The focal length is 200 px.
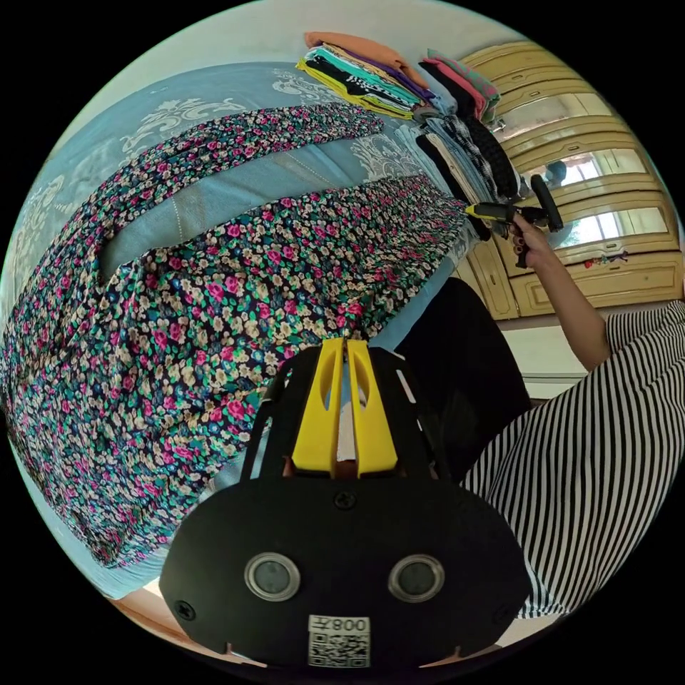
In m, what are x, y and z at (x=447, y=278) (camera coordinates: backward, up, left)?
(-0.393, 0.152, -0.226)

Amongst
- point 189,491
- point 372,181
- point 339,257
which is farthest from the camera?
point 372,181

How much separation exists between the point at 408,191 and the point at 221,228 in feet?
1.278

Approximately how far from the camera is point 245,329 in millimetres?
196

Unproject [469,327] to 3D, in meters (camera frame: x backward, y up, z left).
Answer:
(-0.355, 0.040, -0.249)

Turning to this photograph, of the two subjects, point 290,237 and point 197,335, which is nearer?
point 197,335

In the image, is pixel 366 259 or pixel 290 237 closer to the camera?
pixel 290 237

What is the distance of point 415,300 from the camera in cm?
34.3

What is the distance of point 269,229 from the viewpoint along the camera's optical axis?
0.694 ft

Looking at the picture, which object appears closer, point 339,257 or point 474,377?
point 339,257

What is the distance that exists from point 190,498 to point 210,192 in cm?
37.5

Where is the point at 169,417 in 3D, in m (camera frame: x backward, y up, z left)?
(-0.152, -0.071, 0.178)

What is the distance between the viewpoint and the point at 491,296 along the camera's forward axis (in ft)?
4.692

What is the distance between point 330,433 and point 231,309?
17.7 centimetres

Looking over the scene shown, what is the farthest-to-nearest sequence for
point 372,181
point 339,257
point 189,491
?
1. point 372,181
2. point 339,257
3. point 189,491

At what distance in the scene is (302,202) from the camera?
9.14 inches

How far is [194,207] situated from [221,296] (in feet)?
0.453

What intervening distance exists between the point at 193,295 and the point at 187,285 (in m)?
0.013

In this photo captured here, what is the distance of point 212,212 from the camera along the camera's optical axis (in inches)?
7.31

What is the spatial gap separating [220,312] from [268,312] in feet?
0.168

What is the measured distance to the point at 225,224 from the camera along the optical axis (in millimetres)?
187

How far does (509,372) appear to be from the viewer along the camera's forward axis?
12.78 inches

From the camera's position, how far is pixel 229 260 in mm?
189
